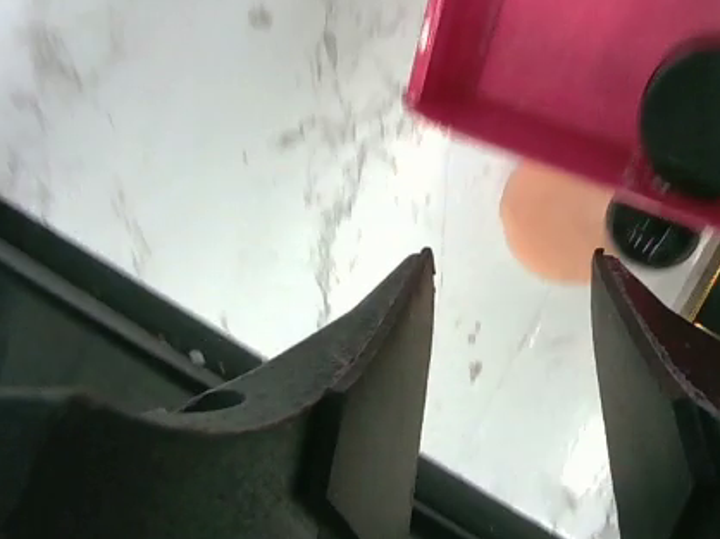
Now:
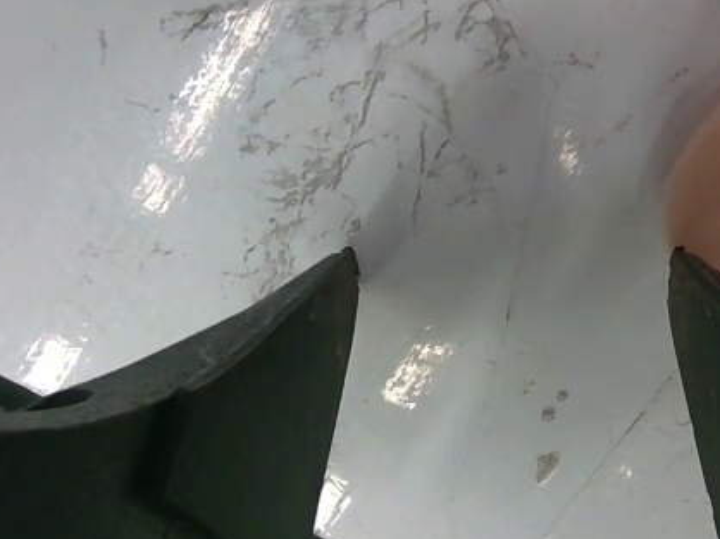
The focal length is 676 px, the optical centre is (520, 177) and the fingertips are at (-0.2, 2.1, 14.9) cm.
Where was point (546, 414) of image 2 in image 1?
[470, 339]
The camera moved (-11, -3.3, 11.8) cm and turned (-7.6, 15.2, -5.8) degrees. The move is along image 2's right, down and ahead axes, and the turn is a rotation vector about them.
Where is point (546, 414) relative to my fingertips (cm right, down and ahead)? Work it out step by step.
In image 1: (470, 339)
Lens distortion: small
Corrected for the turn = (470, 339) rotated by (7.6, -15.2, 5.8) degrees = (272, 238)
Parallax in x = 272 - 546 = -274 px
Pixels from centre = 272 - 520 = -248 px
Depth = (focal length * move right - pixels from centre * move ahead) / parallax = (676 * (-11) - (-248) * 11.8) / (-274) = (-7436 - (-2926.4)) / (-274) = -4509.6 / (-274) = 16.5 cm
Right of the camera = (x - centre x) * depth / focal length = (546 - 520) * 16.5 / 676 = 0.6 cm
Down from the camera = (y - centre y) * depth / focal length = (414 - 177) * 16.5 / 676 = 5.8 cm
From the fingertips = (right, down, depth) - fingertips = (0.6, 5.8, 16.5) - (-0.2, 2.1, 14.9) = (0.8, 3.7, 1.6) cm
Between the fingers? no
